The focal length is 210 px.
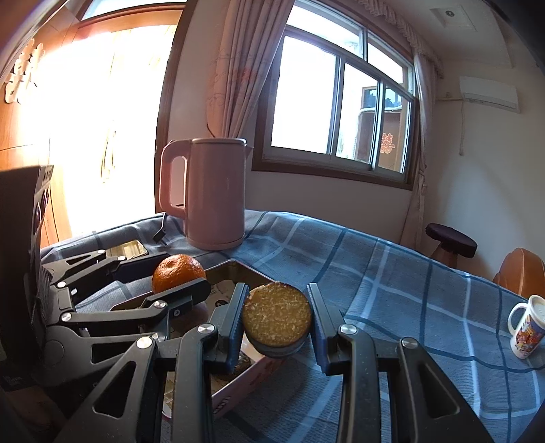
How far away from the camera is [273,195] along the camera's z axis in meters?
1.28

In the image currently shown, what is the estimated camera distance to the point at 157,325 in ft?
0.31

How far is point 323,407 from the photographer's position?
14.5cm

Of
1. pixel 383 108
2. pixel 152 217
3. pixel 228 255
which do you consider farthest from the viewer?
pixel 383 108

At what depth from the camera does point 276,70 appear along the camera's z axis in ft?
3.19

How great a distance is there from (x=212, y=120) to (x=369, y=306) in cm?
104.3

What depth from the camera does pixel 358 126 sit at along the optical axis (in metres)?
1.49

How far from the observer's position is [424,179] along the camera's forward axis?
182.8 centimetres

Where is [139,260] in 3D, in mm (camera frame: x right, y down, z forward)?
(-111, 22, 146)

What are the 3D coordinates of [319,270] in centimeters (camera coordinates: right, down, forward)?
(8.3, 6.6, 37.8)

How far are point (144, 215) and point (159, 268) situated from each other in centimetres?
112.0

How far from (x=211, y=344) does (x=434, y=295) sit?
401 mm

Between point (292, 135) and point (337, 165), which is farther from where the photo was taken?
point (337, 165)

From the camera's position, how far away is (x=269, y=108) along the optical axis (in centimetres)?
106.0

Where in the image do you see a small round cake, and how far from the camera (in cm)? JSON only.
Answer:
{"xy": [277, 319], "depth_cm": 8.9}

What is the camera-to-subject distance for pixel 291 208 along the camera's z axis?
1.37 meters

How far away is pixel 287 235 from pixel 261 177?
2.705 feet

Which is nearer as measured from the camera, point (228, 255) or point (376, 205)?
point (228, 255)
